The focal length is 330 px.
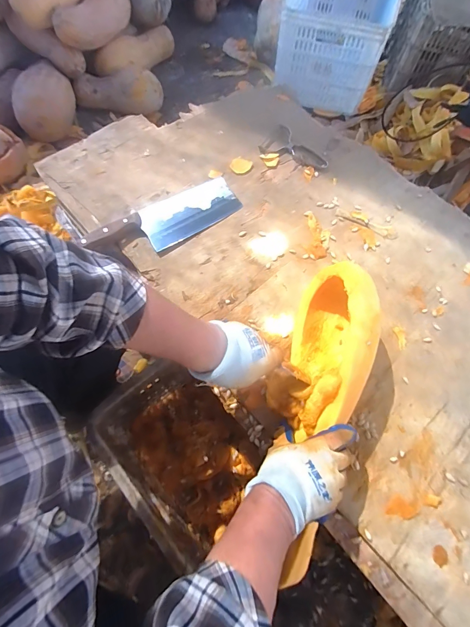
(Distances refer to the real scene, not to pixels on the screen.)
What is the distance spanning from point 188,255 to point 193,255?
0.010 m

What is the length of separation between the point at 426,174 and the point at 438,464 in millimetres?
1020

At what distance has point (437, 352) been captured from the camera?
56.4 centimetres

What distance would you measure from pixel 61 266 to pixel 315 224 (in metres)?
0.496

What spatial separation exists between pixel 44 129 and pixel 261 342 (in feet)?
3.612

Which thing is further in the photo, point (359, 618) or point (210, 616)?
point (359, 618)

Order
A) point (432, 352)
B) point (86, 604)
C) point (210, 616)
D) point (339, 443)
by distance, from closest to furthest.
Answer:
point (86, 604) < point (210, 616) < point (339, 443) < point (432, 352)

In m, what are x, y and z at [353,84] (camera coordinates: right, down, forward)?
(0.435, -0.846, 1.183)

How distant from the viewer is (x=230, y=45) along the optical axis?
1435mm

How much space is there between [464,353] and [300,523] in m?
0.413

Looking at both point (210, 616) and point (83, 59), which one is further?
point (83, 59)

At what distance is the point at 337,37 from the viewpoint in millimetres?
1077

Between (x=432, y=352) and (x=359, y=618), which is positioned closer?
(x=432, y=352)

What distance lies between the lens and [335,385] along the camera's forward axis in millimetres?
432

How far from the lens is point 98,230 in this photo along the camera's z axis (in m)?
0.587

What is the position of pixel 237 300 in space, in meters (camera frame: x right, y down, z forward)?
(0.004, -0.024, 0.570)

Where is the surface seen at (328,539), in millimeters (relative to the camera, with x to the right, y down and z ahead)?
(200, 484, 717)

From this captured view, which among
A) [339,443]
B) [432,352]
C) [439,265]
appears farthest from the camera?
[439,265]

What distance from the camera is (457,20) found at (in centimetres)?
109.9

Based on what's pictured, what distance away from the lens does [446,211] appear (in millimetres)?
705

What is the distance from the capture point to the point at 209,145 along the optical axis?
0.699 meters

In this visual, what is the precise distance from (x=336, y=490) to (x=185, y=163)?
64.3cm

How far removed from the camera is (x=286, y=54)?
116.8 centimetres
